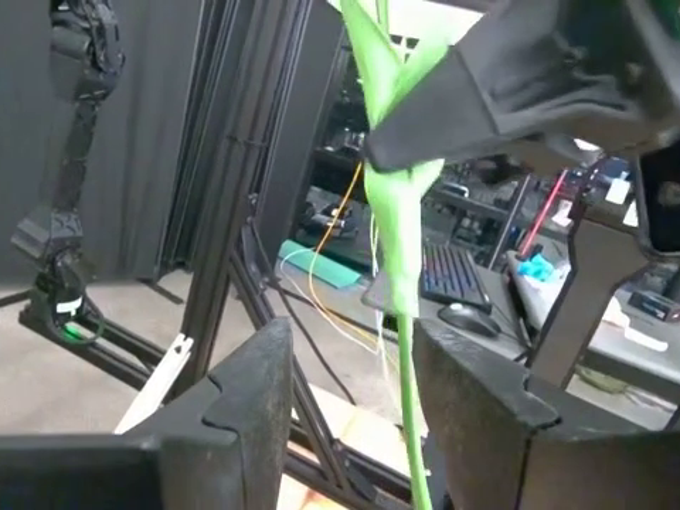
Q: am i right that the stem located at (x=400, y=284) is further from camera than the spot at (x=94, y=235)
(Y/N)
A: N
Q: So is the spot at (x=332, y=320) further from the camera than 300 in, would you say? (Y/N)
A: N
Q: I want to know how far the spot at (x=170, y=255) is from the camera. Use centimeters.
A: Estimated at 272 cm.
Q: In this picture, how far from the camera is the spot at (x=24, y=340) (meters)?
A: The spot at (x=24, y=340) sits about 1.80 m away.
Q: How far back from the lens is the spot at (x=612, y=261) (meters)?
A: Roughly 0.40 m.
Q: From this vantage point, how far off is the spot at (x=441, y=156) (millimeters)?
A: Approximately 128 mm.
